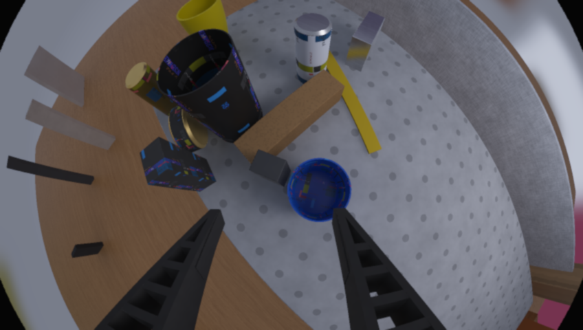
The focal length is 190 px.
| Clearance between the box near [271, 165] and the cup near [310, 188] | 11 mm |
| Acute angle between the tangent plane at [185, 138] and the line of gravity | 39 deg |
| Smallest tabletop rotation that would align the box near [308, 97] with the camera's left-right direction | 42 deg |
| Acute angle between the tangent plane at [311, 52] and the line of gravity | 0 deg |
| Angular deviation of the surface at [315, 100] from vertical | 90 deg |
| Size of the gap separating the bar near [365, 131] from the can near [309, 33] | 10 mm |
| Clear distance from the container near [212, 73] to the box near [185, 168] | 44 mm |
